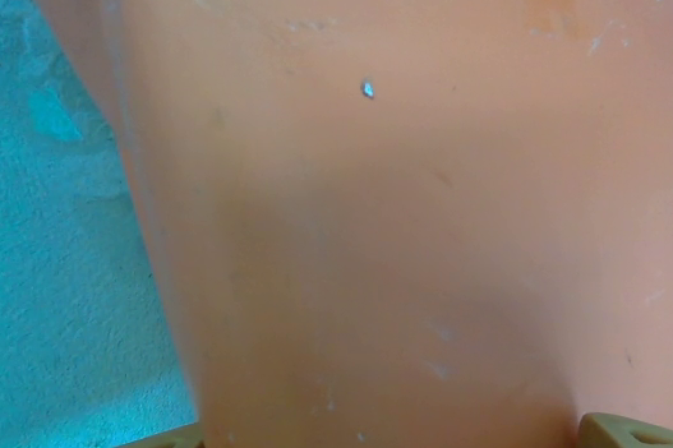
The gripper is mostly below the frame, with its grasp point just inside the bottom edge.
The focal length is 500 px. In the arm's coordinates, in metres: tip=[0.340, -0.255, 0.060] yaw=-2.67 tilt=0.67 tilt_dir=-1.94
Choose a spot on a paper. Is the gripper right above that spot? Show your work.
Paper: pixel (437, 211)
Where the gripper would land: (397, 440)
Offset right in the image ~ 0.004 m
Offset up in the image ~ 0.043 m
Image right, in the arm's axes = (cos(yaw), sin(yaw)) = (cos(-2.67), sin(-2.67)) = (-0.891, -0.454)
Image up, in the arm's axes = (-sin(yaw), cos(yaw)) = (0.454, -0.891)
Move = offset right * image right + offset up * image up = 0.004 * (-0.891, -0.454) + 0.043 * (0.454, -0.891) = (0.016, -0.040) m
Goal = tip + move = (0.340, -0.255) + (0.016, -0.040) = (0.356, -0.295) m
Distance to move = sqrt(0.016**2 + (-0.040)**2) = 0.043 m
Lined up (within 0.02 m)? 0.043 >= 0.02, so no
